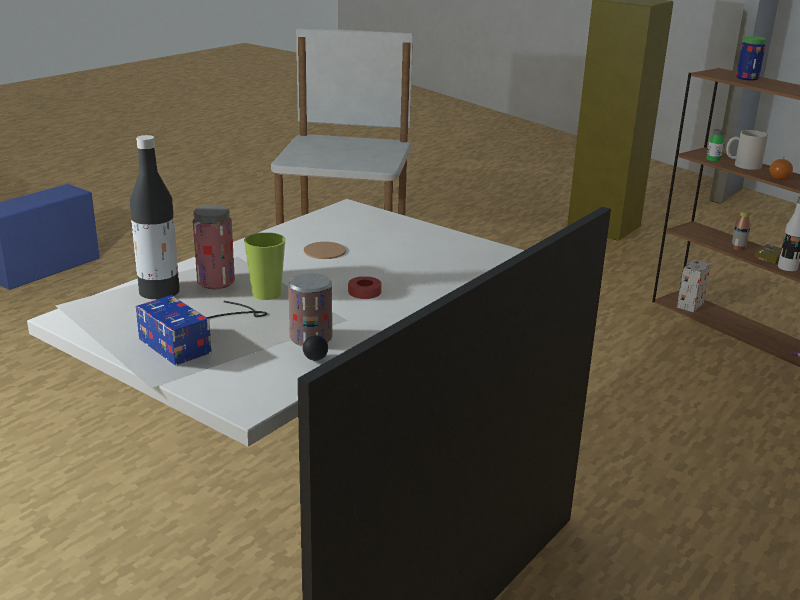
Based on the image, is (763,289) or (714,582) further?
(763,289)

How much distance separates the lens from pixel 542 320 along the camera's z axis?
1762 millimetres

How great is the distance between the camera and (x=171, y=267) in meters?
1.741

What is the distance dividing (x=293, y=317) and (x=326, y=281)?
0.083 meters

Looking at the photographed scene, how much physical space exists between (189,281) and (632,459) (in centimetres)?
127.8

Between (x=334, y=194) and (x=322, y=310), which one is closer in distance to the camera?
(x=322, y=310)

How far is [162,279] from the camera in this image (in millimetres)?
1736

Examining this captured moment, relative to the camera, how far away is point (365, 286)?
1784 millimetres

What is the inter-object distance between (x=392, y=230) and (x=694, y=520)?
3.279ft

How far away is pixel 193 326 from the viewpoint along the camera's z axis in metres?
1.524

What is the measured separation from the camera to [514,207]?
13.784ft

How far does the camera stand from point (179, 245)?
368.8cm

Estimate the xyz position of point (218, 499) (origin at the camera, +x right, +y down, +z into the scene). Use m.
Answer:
(-0.438, 0.481, 2.245)

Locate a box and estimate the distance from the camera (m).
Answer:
(173, 329), 1.502 m

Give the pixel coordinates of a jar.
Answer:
[213,246]

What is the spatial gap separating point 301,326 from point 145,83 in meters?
5.135

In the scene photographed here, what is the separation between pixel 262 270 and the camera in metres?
1.728

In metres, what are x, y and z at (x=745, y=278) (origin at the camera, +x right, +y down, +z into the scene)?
(1.315, -0.082, 3.544)

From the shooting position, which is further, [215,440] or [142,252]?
[215,440]
